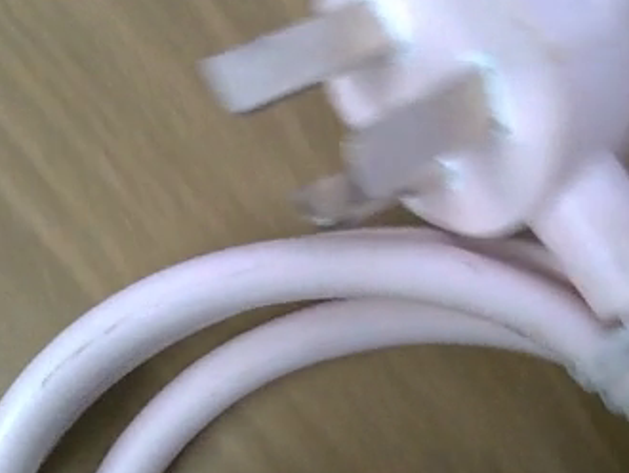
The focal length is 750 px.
[request] Not the pixel distance, the real one: how far is the spot at (35, 140) from the spot at (313, 452)? Answer in centimeters. Return JSON.
[reply] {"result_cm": 5.6}
[request] Is it the spot at (313, 452) or the spot at (445, 155) that's closer to the camera? Return JSON.
[reply] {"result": "spot at (445, 155)"}
[request] The spot at (35, 140) or the spot at (624, 227): which one is nearer the camera? Return JSON.
[reply] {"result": "spot at (624, 227)"}
[request] The spot at (349, 233) is less than 5.6 cm from camera, true? Return JSON.
[reply] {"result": false}
